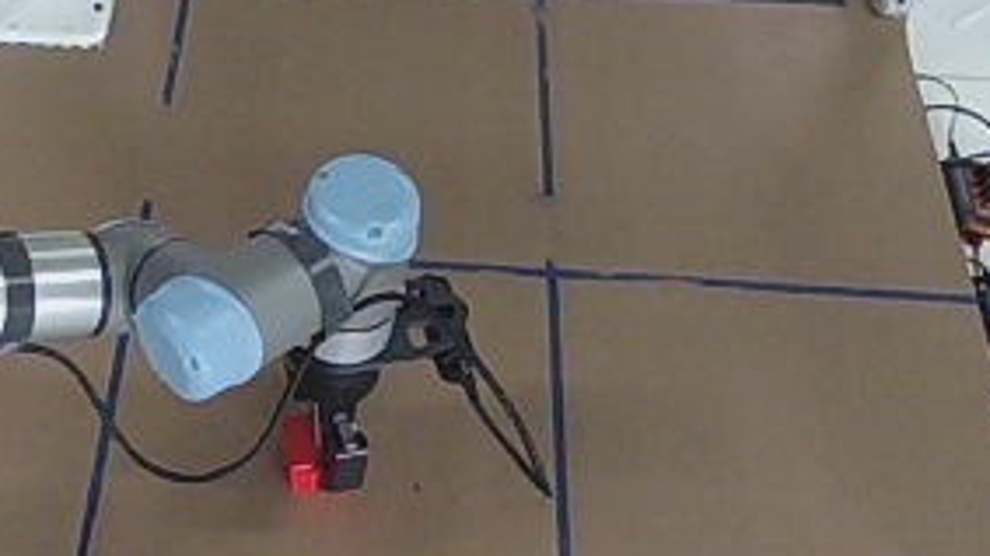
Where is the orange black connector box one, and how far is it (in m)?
(977, 183), 1.387 m
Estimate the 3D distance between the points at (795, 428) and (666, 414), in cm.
11.5
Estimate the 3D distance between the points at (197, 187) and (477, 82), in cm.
32.7
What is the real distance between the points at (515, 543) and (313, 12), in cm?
66.1
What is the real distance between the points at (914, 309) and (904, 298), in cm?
1.4
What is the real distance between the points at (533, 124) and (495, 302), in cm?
23.4
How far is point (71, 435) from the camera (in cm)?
113.9
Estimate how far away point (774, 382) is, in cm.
116.9
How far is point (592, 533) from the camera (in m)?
1.083
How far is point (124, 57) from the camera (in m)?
1.402
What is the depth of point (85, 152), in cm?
132.2
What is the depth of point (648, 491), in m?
1.108
